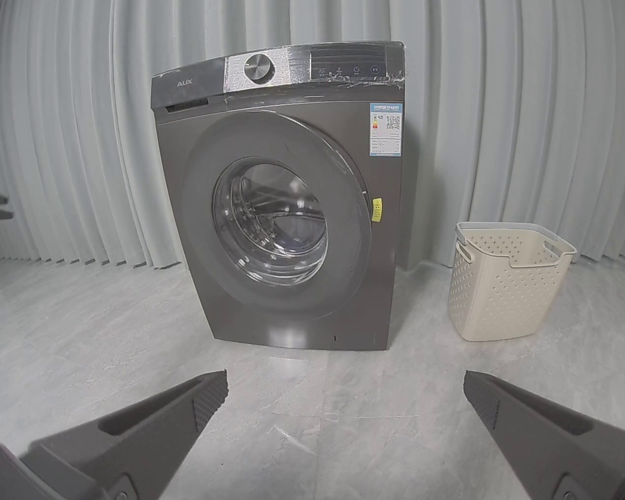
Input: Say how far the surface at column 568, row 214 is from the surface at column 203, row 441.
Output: 1.815 m.
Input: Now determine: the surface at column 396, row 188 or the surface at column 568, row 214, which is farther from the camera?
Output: The surface at column 568, row 214.
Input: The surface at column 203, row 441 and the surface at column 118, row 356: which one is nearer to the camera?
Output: The surface at column 203, row 441.
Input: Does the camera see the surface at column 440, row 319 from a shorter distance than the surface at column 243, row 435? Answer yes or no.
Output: No.
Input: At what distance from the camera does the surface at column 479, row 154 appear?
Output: 0.936 m.
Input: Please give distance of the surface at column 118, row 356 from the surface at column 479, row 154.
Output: 1.678 m.
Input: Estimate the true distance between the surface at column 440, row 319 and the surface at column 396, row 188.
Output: 0.603 m.
